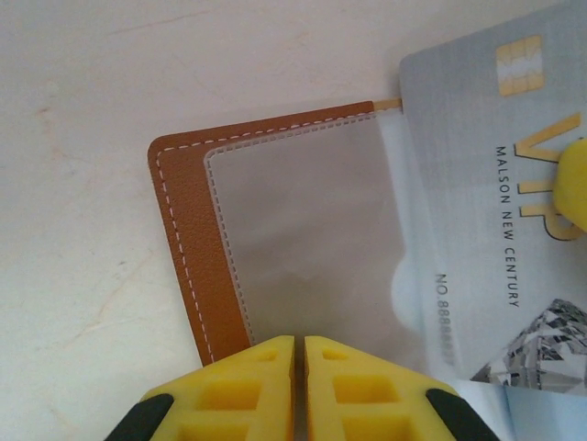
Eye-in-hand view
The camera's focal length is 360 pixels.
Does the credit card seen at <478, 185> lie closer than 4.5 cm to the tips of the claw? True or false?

False

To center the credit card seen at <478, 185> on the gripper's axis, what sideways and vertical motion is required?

Right: 4.3 cm / up: 4.2 cm

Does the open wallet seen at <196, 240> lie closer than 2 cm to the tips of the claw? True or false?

False

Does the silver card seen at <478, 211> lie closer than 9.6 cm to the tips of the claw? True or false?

True

